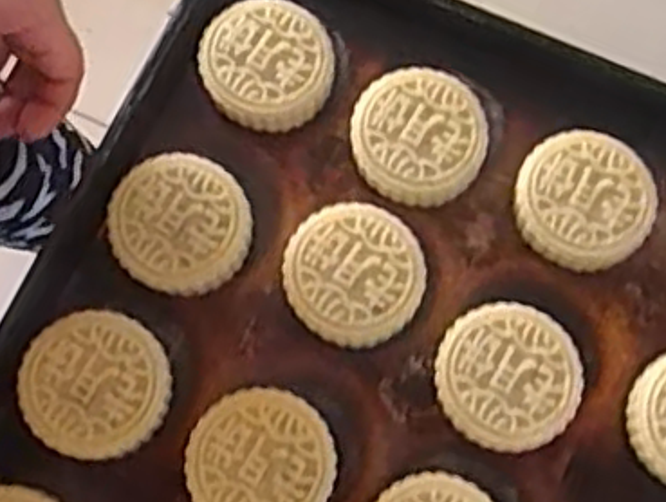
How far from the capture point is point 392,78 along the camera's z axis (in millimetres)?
544

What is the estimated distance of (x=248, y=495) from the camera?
493 mm

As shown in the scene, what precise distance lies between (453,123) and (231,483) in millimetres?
214

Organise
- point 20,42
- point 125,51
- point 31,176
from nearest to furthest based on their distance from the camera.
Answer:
point 20,42 < point 31,176 < point 125,51

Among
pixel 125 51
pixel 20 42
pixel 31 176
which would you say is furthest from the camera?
pixel 125 51

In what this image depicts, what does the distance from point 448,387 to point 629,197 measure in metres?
0.136

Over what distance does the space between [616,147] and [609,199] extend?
29 millimetres

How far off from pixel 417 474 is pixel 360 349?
73 millimetres

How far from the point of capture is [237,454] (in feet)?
1.633

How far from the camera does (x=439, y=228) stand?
548mm

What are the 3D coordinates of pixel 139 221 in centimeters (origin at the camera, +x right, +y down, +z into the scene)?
(-9.8, -1.5, 52.7)

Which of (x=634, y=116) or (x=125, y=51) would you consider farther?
(x=125, y=51)

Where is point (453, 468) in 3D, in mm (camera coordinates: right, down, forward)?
(61, 109, 511)

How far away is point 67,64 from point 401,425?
9.57 inches

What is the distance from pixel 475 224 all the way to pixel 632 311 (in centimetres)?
9.5

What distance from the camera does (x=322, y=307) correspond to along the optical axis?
0.515 metres

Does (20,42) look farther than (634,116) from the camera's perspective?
No

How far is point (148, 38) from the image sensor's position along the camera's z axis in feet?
4.365

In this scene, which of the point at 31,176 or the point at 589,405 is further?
the point at 31,176

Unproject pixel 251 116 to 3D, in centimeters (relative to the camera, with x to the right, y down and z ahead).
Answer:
(-4.3, -7.2, 55.0)

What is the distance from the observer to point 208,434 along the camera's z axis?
50.0cm

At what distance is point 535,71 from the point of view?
1.841ft

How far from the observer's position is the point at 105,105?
132.1cm
